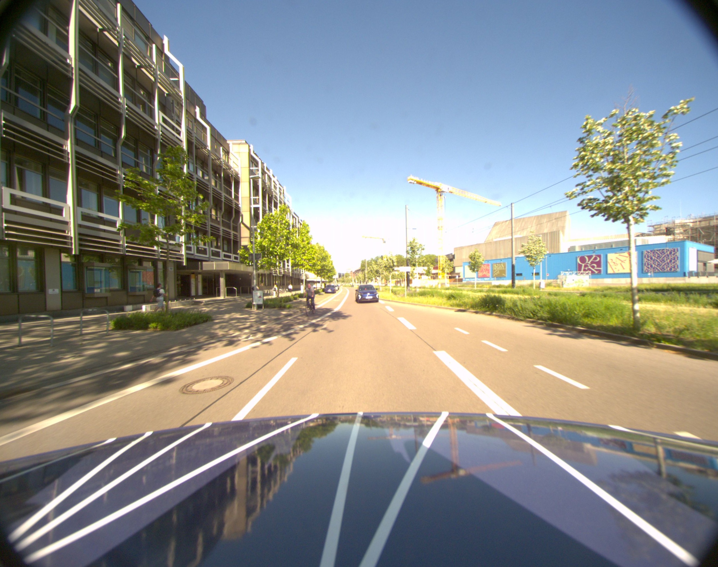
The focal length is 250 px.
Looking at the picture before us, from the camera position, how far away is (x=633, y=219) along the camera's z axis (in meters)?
6.14

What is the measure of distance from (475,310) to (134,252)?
19.8 meters

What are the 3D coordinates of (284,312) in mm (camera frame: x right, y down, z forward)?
(-4719, 1654, 15713)

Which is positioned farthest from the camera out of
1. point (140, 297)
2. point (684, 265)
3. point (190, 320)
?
point (684, 265)

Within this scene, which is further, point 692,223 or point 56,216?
point 692,223

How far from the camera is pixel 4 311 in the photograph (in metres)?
10.5

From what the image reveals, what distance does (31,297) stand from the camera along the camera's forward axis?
11375 mm

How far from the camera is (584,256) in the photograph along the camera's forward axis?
59.2 meters

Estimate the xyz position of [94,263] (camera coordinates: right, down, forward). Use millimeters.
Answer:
(-16670, -1437, 15809)

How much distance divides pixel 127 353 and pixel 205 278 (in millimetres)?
26423

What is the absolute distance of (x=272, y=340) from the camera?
27.4 feet

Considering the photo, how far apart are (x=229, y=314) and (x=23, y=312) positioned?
26.3 ft

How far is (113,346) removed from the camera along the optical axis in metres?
7.59

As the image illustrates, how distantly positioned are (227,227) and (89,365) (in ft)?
101

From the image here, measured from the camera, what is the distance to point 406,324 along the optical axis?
10407 millimetres

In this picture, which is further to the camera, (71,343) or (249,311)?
(249,311)

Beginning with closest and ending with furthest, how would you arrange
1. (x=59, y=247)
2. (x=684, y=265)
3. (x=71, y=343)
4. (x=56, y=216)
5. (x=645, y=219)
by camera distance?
(x=645, y=219)
(x=71, y=343)
(x=59, y=247)
(x=56, y=216)
(x=684, y=265)

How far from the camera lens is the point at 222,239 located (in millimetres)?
31952

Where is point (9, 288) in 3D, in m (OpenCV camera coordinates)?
(-14.93, 0.09, 10.71)

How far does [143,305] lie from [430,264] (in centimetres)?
4973

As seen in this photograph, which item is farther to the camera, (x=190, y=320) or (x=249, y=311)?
(x=249, y=311)

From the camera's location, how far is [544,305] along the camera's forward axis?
29.8ft

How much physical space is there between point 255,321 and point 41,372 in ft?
23.0
